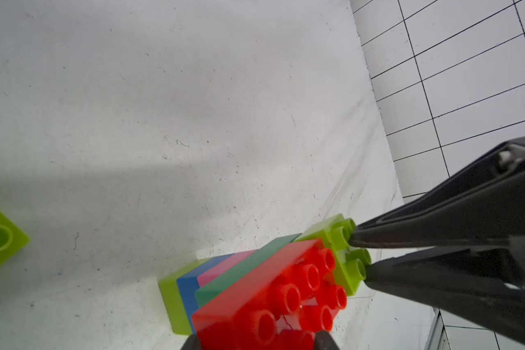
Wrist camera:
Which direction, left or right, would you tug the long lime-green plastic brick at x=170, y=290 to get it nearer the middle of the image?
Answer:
Right
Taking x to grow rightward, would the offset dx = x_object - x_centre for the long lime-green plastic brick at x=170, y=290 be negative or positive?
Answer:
Negative
